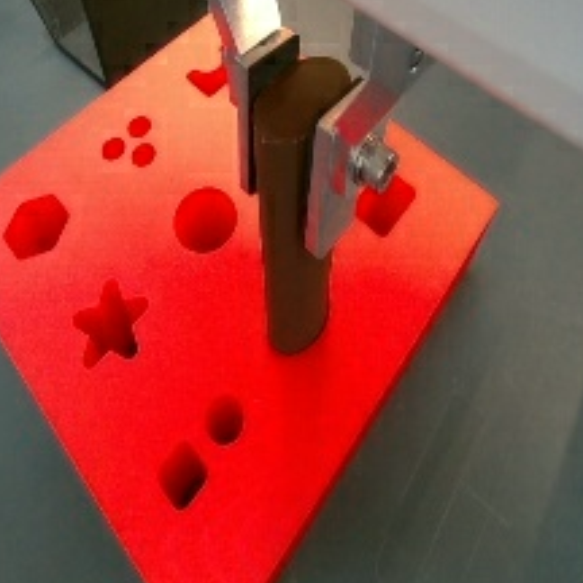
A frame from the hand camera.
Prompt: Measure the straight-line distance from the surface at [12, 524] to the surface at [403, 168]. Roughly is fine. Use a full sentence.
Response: The surface at [403, 168] lies at a distance from the surface at [12, 524] of about 10 inches.

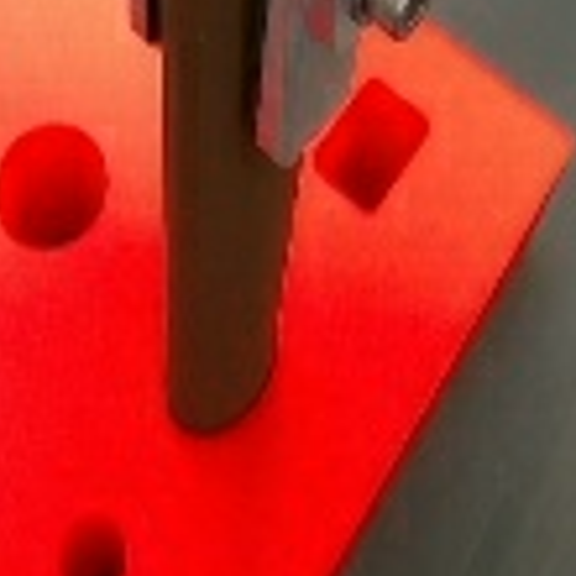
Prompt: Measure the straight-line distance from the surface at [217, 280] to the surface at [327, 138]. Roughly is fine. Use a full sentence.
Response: The surface at [327, 138] lies at a distance from the surface at [217, 280] of about 4 inches.

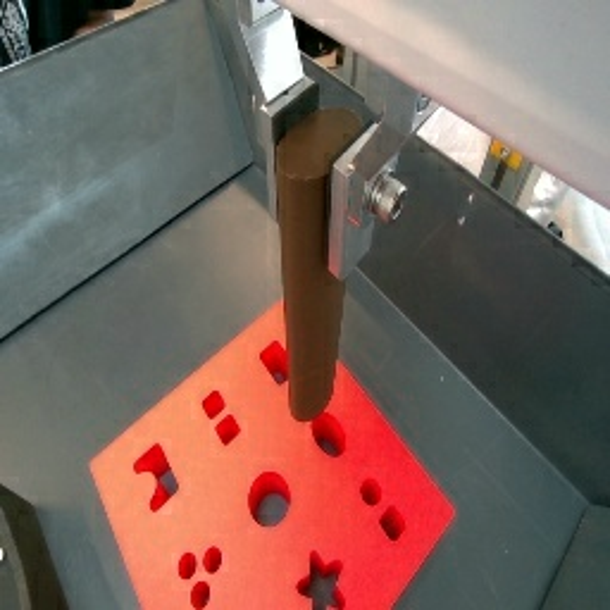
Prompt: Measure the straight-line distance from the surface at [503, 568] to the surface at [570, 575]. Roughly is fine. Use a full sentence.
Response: The surface at [570, 575] lies at a distance from the surface at [503, 568] of about 2 inches.

